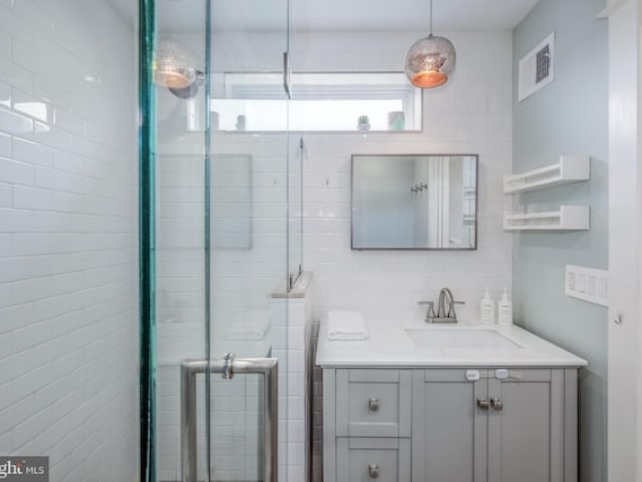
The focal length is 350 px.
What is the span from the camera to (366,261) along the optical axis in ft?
6.80

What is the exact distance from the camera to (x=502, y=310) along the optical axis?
192cm

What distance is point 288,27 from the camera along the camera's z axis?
5.05ft

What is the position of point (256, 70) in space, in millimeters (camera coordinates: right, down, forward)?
(-171, -456, 943)

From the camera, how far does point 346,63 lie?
2062mm

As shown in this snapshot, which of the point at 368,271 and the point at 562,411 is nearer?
the point at 562,411

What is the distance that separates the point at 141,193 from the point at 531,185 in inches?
69.8

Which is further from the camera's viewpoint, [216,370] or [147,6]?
[216,370]

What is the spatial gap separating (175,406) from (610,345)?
1484 millimetres

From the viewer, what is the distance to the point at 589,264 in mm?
1377

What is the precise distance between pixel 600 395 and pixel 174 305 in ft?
5.31

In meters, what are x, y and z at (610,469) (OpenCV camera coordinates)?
(1.05, 0.83, 1.24)

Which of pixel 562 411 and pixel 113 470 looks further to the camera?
pixel 562 411

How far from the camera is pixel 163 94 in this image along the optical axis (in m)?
0.36

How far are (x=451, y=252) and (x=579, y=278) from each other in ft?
2.25

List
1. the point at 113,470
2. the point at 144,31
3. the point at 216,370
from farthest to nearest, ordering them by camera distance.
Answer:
the point at 216,370
the point at 113,470
the point at 144,31

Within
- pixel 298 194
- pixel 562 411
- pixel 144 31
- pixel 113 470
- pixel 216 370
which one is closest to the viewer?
pixel 144 31

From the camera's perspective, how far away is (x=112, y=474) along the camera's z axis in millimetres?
391

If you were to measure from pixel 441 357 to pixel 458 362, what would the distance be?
67mm

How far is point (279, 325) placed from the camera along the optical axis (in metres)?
1.27

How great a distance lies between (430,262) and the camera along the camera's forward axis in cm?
205

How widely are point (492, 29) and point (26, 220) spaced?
241 cm

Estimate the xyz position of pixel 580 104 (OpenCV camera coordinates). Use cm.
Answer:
(109, -57, 144)
